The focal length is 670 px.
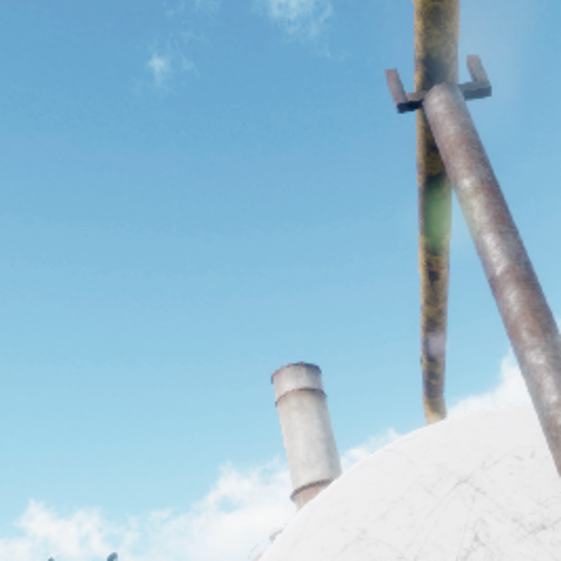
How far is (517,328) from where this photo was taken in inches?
60.6

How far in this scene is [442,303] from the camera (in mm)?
2944

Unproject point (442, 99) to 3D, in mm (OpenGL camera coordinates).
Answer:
(482, 508, -2019)

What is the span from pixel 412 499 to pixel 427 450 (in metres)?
0.34

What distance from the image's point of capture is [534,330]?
1507 millimetres

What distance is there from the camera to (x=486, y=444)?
7.94 ft

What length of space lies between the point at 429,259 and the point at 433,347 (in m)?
0.67

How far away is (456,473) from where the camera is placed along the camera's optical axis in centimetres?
229

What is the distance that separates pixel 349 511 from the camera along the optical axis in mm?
2454

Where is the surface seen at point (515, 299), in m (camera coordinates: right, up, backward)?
(0.57, -0.04, -1.58)

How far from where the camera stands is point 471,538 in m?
1.97

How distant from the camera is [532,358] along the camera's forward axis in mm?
1477

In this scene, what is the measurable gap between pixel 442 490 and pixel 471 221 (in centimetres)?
100

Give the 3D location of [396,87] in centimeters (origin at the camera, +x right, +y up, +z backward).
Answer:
(37, 56, -214)

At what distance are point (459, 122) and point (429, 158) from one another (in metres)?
0.36

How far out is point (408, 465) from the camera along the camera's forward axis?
2.53 meters
